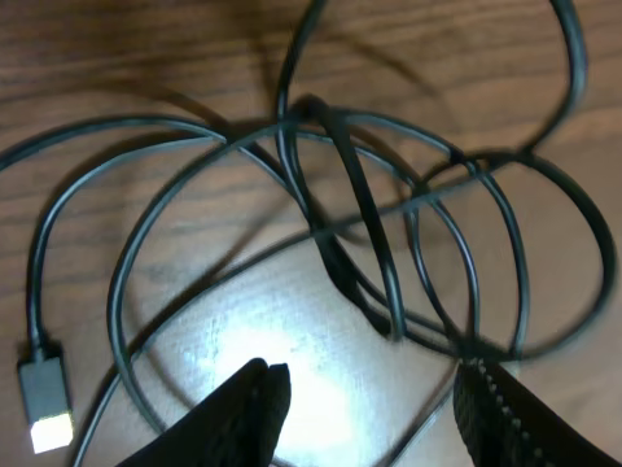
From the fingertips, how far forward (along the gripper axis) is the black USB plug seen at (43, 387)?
About 52 millimeters

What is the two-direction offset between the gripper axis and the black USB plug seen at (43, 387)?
132 millimeters left, 57 millimeters down

